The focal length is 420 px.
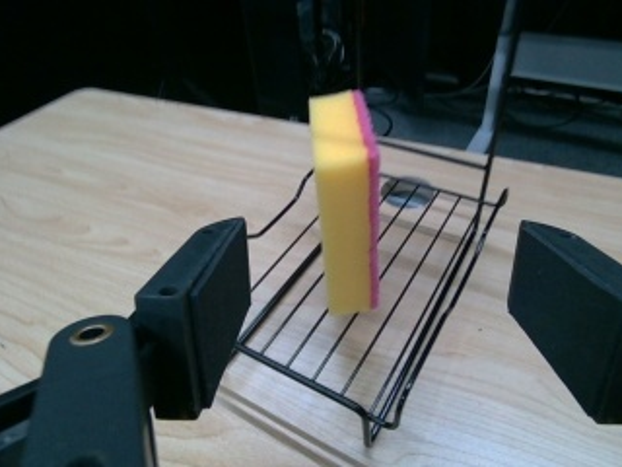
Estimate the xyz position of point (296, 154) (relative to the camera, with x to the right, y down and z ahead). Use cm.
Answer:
(-1.5, -8.5, 46.1)

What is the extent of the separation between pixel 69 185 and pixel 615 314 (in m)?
0.511

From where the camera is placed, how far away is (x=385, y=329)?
28.4cm

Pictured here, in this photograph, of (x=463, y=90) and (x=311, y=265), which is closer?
(x=311, y=265)

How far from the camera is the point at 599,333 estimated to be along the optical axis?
6.8 centimetres

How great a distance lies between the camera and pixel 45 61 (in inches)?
47.61

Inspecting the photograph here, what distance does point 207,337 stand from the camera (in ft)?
0.248

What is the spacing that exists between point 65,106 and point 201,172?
309mm

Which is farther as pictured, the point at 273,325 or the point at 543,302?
the point at 273,325

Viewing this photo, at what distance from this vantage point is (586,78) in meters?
1.317

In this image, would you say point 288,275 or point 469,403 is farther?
point 288,275

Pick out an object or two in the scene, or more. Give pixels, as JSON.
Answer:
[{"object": "black wire rack", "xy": [401, 337]}]

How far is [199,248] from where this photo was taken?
0.086 m

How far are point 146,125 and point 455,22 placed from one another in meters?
1.526

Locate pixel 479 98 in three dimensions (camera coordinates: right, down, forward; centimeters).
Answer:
(72.6, -58.3, 176.4)

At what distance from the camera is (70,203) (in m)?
0.444

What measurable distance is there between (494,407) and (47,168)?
51.5 cm

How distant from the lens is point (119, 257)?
0.373 m
